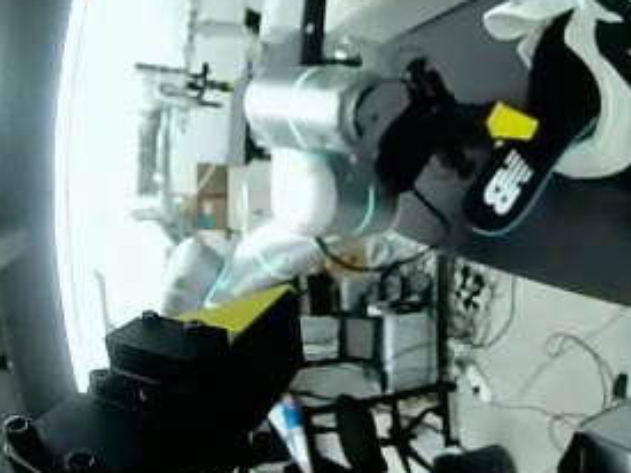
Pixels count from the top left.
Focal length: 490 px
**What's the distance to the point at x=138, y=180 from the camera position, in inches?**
65.8

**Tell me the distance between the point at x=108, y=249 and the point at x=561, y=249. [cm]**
498.3

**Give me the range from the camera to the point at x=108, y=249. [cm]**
483.1

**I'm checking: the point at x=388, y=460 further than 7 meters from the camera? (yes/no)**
no

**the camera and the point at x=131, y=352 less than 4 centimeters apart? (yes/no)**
no

